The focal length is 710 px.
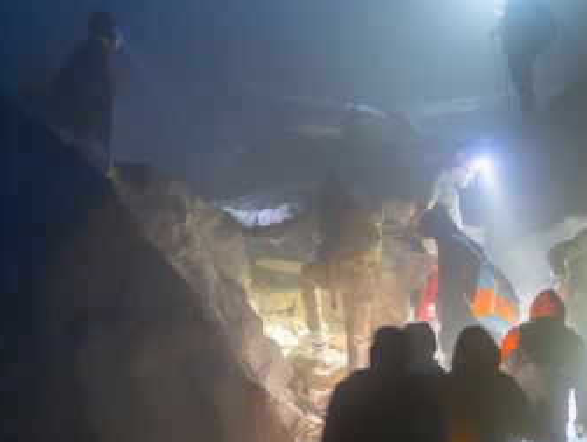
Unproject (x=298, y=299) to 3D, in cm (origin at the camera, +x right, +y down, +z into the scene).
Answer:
(18, 161, 1492)

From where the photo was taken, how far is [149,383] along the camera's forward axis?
292 inches

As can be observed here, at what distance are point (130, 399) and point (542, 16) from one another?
8123 millimetres

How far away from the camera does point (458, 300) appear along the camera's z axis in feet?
32.8

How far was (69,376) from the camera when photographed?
672 centimetres

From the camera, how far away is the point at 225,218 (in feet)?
39.7

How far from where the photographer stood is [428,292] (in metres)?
10.8

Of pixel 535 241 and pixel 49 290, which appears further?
pixel 535 241

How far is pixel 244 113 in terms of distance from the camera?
1824 cm

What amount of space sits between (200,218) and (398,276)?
16.2 feet

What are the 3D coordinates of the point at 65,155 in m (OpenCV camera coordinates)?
(-2.43, -0.72, 8.64)

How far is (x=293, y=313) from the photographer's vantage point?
14.9 meters

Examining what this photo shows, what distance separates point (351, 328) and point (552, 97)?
7765 millimetres

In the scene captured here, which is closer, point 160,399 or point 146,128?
point 160,399

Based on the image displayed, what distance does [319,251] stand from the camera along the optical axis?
11898 mm

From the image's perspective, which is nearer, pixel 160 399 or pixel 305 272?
pixel 160 399

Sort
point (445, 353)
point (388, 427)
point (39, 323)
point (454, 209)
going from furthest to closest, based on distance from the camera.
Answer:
1. point (454, 209)
2. point (445, 353)
3. point (39, 323)
4. point (388, 427)

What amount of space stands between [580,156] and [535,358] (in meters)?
10.3

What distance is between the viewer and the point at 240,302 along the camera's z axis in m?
11.5

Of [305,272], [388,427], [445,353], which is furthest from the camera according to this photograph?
[305,272]

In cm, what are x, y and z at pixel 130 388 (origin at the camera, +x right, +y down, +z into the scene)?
(-149, 160, 722)

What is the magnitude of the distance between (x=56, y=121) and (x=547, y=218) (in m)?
10.3

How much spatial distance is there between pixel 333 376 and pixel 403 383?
29.1 feet
